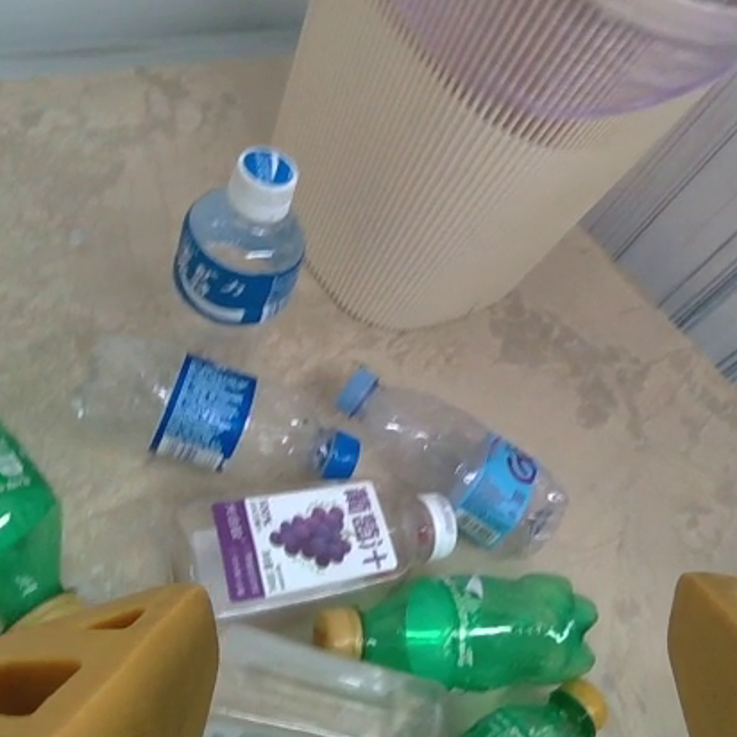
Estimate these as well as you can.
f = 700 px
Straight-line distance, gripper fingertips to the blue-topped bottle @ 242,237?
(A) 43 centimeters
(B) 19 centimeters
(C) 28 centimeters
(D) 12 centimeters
C
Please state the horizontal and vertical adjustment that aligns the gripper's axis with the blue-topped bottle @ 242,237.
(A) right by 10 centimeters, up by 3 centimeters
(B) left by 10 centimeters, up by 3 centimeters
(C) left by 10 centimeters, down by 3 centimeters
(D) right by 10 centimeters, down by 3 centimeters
C
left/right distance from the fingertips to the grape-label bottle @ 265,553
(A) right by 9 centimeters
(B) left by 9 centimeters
B
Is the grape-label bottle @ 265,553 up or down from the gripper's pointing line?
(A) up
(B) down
B
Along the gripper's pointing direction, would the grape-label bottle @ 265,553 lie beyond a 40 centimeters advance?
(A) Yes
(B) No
B
